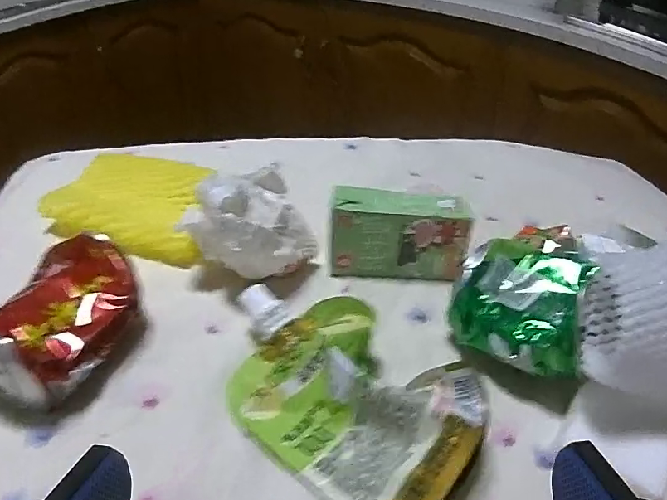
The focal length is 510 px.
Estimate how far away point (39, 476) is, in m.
0.197
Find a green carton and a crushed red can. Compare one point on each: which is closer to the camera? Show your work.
Green carton: at (383, 233), depth ≈ 30.9 cm
Crushed red can: at (60, 327), depth ≈ 22.7 cm
Comparison: 22.7 < 30.9
Closer to the camera: crushed red can
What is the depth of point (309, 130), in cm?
122.4
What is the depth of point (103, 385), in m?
0.242
